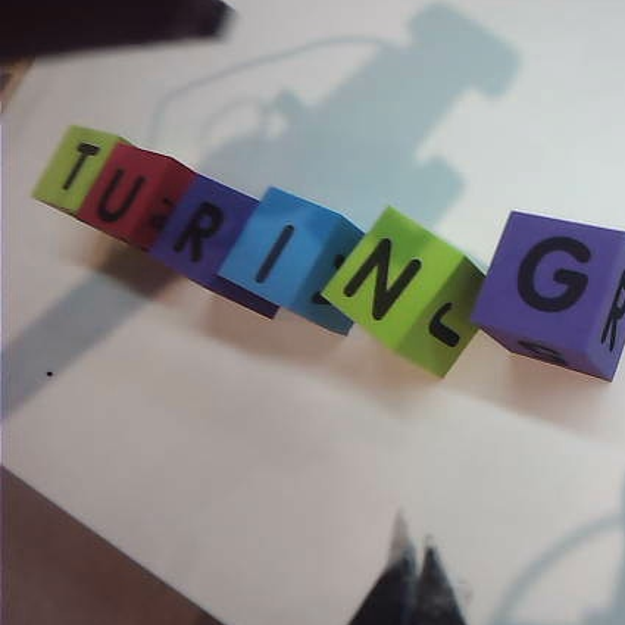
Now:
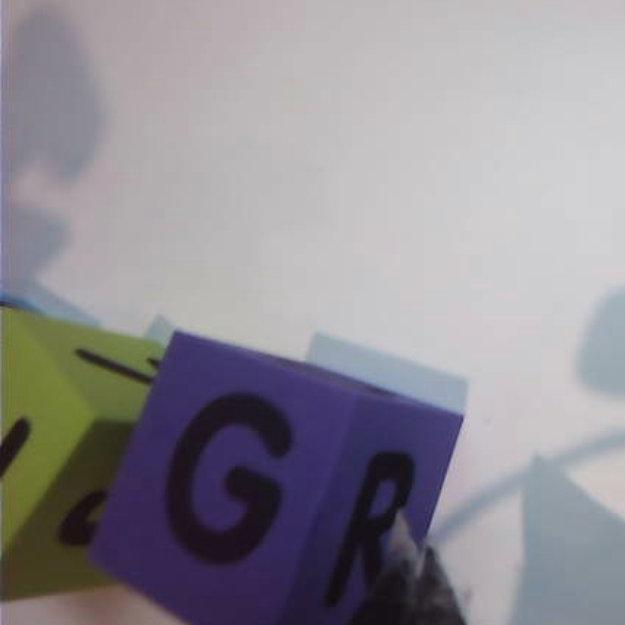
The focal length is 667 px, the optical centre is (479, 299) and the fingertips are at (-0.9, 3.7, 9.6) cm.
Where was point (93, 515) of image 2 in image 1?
[442, 319]
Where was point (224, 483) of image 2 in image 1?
[554, 276]
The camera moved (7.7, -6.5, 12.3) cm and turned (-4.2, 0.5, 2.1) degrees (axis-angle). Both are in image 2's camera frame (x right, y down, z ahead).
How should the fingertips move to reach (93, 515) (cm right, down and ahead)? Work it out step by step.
In image 1: (442, 319)
Lens distortion: small
Without the rotation = (442, 319) rotated by (4.2, -0.5, -2.1) degrees = (436, 272)
Disparity in x = 436 − 93 = 343 px
Pixels from centre = 436 − 479 = -43 px
Depth = (focal length × move right − pixels from centre × move ahead) ÷ disparity = (667 × 7.7 − (-43) × 12.3) ÷ 343 = (5135.9 − (-528.9)) ÷ 343 = 5664.8 ÷ 343 = 16.5 cm
Right of the camera = (x − centre x) × depth ÷ focal length = (93 − 479) × 16.5 ÷ 667 = -9.5 cm
Down from the camera = (y − centre y) × depth ÷ focal length = (515 − 299) × 16.5 ÷ 667 = 5.3 cm
Offset = (right, down, depth) − fingertips = (-9.5, 5.3, 16.5) − (-0.9, 3.7, 9.6) = (-8.6, 1.6, 6.9) cm
Between the fingers? no
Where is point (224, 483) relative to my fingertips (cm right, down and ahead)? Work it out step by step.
In image 1: (554, 276)
Lens distortion: small
Without the rotation = (554, 276) rotated by (4.2, -0.5, -2.1) degrees = (547, 224)
Disparity in x = 547 − 224 = 323 px
Pixels from centre = 547 − 479 = 68 px
Depth = (focal length × move right − pixels from centre × move ahead) ÷ disparity = (667 × 7.7 − 68 × 12.3) ÷ 323 = (5135.9 − 836.4) ÷ 323 = 4299.5 ÷ 323 = 13.3 cm
Right of the camera = (x − centre x) × depth ÷ focal length = (224 − 479) × 13.3 ÷ 667 = -5.1 cm
Down from the camera = (y − centre y) × depth ÷ focal length = (483 − 299) × 13.3 ÷ 667 = 3.7 cm
Offset = (right, down, depth) − fingertips = (-5.1, 3.7, 13.3) − (-0.9, 3.7, 9.6) = (-4.2, 0.0, 3.7) cm
Between the fingers? no
